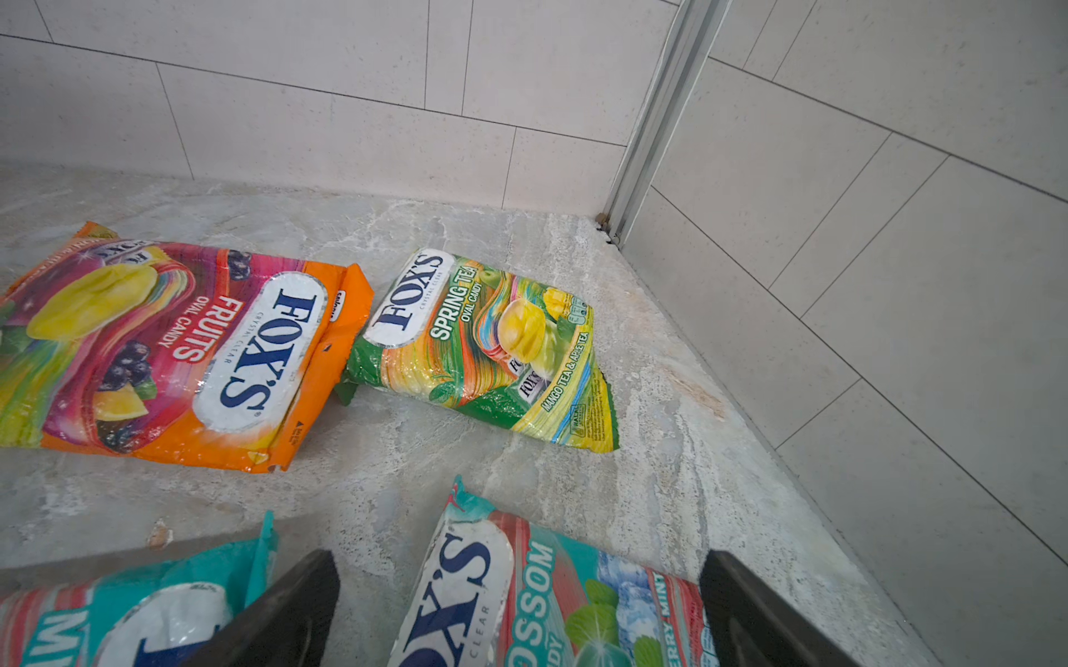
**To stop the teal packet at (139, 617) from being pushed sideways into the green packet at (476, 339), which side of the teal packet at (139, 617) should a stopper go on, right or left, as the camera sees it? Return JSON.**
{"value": "right"}

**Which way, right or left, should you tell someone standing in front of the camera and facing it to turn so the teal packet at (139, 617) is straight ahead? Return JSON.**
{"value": "right"}

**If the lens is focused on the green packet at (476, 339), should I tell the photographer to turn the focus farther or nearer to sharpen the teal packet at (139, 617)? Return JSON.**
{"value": "nearer"}

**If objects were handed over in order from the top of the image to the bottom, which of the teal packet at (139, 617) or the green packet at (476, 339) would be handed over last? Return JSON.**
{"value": "the teal packet"}

